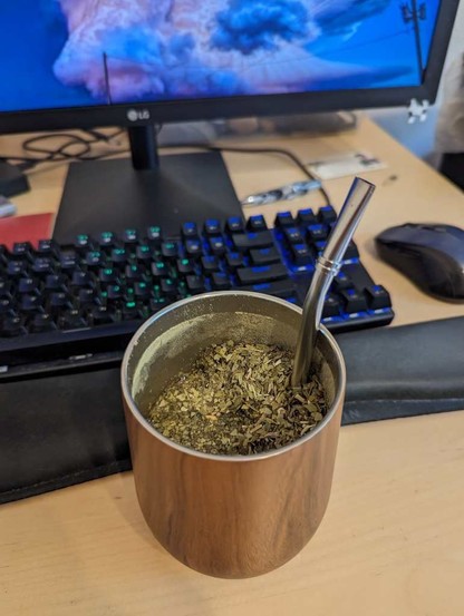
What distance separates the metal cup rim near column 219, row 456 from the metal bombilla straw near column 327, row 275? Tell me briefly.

82 millimeters

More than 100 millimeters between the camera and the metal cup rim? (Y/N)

Y.

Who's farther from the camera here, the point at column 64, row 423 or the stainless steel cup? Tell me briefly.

the point at column 64, row 423

